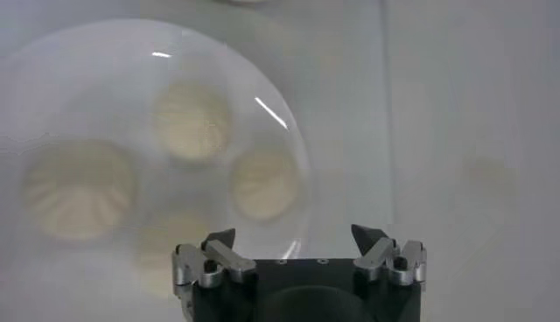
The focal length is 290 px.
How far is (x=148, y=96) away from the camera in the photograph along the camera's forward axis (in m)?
0.288

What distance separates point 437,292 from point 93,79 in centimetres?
48.8

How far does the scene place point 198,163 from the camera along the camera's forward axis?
1.012 feet

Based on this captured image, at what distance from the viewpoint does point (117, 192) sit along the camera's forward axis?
0.872 feet

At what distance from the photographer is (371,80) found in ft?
1.574

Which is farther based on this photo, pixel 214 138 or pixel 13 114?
pixel 214 138

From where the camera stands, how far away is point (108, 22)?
25.6cm

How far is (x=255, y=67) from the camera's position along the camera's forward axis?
1.085 ft

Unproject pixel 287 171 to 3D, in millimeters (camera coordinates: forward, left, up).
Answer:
(351, -6, -7)

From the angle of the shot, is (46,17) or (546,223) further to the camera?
(546,223)

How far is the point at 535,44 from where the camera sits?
32.9cm

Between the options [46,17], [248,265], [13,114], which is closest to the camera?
[248,265]

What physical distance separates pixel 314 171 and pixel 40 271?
299mm

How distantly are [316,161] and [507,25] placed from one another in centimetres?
29.0

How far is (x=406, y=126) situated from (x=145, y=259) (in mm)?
410

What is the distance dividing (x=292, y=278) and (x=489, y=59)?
15.47 inches

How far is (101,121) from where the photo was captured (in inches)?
10.44

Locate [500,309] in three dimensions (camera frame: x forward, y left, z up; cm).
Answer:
(33.7, -25.8, -16.9)

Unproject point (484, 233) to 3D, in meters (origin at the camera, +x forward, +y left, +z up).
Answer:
(0.358, -0.254, -0.084)

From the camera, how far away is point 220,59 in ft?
1.033

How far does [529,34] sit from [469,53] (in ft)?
0.210

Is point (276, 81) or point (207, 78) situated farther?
point (276, 81)

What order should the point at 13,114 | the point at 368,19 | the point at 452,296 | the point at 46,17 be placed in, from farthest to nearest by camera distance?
the point at 368,19 → the point at 452,296 → the point at 46,17 → the point at 13,114
